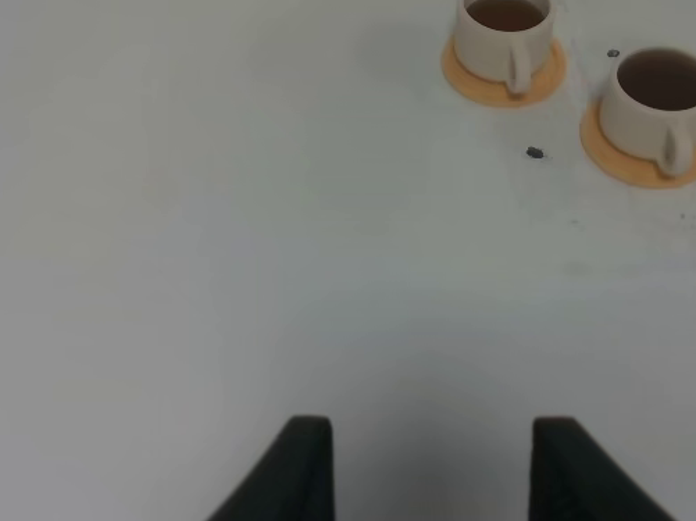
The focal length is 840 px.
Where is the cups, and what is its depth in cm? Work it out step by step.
Location: (506, 27)
Opposite edges: (456, 28), (550, 40)
Apparent size = sqrt((550 - 456)**2 + (40 - 28)**2) = 95 px
Physical size ~ 5.7 cm
Depth = focal length * physical size / apparent size = 840 * 5.7 / 95 = 50.4 cm
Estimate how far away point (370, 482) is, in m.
0.37
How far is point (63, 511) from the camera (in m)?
0.37
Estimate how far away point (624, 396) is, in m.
0.40
